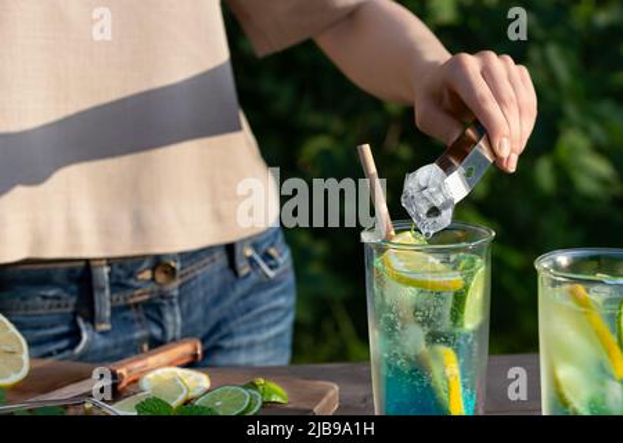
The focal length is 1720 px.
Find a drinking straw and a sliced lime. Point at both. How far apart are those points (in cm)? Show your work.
Drinking straw: pixel (375, 191), depth ≈ 117.3 cm
Sliced lime: pixel (471, 296), depth ≈ 116.1 cm
Difference in the image plane ≈ 9.6 cm
Depth difference = 117.3 - 116.1 = 1.2 cm
Distance = √(difference in the image plane² + depth difference²) = √(9.6² + 1.2²) = 9.7 cm
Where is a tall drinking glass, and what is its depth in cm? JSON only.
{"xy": [428, 319], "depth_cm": 114.7}
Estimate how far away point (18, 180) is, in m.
1.41
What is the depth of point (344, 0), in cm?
151.8
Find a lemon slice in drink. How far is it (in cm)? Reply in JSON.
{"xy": [418, 267], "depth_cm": 113.9}
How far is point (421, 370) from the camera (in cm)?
115.9
